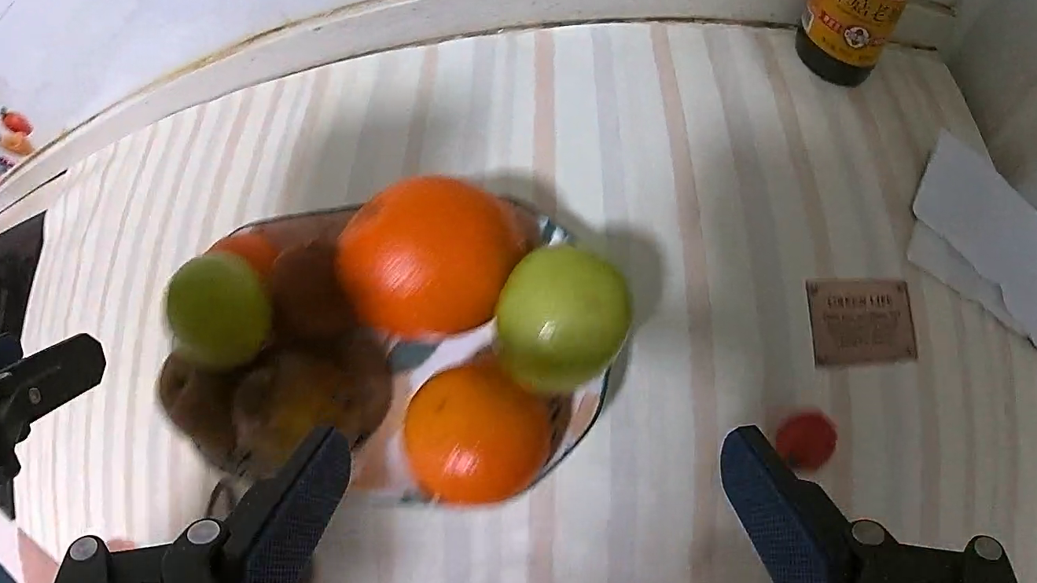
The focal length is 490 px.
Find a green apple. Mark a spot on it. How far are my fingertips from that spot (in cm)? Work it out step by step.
Where the fingertips would meet: at (536, 431), depth ≈ 12.9 cm
Green apple: at (564, 316), depth ≈ 18.0 cm
Forward = object depth − fingertip depth = 18.0 − 12.9 = 5.1 cm
Right of the fingertips ≈ 1.1 cm
Down from the fingertips ≈ -2.9 cm
Distance = √(forward² + right² + down²) = √(5.1² + 1.1² + (-2.9)²) = 6.0 cm
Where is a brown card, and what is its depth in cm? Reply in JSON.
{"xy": [862, 324], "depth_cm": 22.7}
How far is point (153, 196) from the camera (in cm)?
33.9
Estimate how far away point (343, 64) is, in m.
0.337
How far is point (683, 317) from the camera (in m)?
0.245
